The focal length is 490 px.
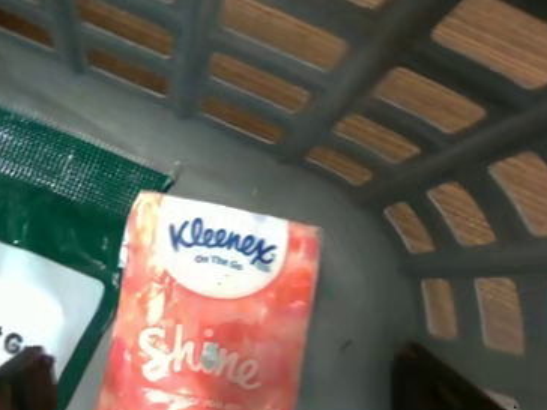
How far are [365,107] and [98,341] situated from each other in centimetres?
10.3

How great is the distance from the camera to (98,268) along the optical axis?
0.468 feet

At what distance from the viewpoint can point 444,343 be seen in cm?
14.2

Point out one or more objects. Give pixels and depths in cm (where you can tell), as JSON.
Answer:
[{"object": "grey mesh basket", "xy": [451, 253]}, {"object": "orange-red Kleenex tissue pack", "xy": [212, 326], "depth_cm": 12.7}]

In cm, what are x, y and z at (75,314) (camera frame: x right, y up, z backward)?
(-5.8, -3.2, -13.7)

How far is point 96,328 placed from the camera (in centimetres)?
14.2

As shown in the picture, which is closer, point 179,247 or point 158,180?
point 179,247

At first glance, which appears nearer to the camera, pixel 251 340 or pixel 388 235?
pixel 251 340

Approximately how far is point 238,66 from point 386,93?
0.111ft

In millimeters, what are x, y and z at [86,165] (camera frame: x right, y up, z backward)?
(-58, 12, -145)

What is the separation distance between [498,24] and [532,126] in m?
0.025

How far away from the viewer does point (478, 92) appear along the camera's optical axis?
0.296 feet

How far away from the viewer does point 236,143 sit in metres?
0.152

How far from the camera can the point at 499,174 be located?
106 millimetres

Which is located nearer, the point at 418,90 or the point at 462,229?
the point at 418,90

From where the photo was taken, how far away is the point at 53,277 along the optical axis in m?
0.136

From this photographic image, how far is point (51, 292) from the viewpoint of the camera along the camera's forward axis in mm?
135

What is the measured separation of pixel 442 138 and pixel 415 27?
0.112ft
